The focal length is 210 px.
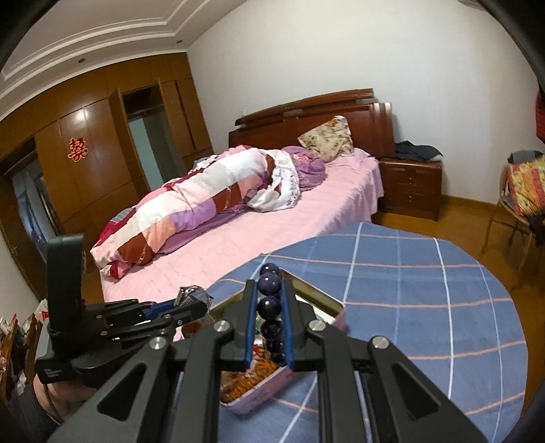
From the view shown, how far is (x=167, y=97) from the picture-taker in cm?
231.5

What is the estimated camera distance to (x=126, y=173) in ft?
7.326

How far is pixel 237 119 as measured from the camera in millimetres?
2420

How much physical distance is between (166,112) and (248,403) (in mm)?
3101

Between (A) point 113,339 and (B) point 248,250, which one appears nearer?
(A) point 113,339

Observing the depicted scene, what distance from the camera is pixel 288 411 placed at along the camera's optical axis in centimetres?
17.8

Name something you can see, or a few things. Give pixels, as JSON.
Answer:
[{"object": "wardrobe", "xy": [77, 149]}]

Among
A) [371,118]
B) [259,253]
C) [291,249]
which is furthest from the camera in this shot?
[371,118]

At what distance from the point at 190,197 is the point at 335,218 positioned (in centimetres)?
69.2

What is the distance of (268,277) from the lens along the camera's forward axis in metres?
0.119

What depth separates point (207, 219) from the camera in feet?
3.292

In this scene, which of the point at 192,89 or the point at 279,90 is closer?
the point at 279,90

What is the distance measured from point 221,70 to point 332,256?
119.09 inches

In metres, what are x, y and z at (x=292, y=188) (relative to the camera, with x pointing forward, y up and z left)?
(1.067, 0.233, -0.137)

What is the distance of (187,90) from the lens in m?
2.569

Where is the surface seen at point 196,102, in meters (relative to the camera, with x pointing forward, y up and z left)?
(2.750, 2.103, 1.108)

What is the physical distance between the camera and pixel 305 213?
3.124ft

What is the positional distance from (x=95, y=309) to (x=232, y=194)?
3.004 ft
